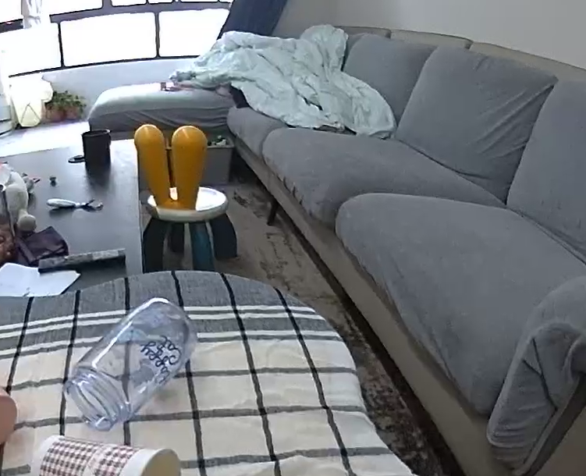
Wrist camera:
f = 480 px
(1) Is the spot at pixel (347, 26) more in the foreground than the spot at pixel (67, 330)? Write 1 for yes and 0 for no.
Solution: 0
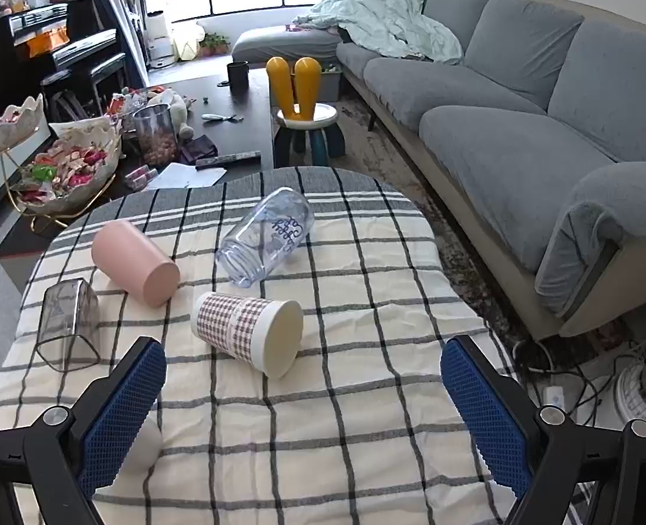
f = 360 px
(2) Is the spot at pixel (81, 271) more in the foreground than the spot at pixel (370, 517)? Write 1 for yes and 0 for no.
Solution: 0
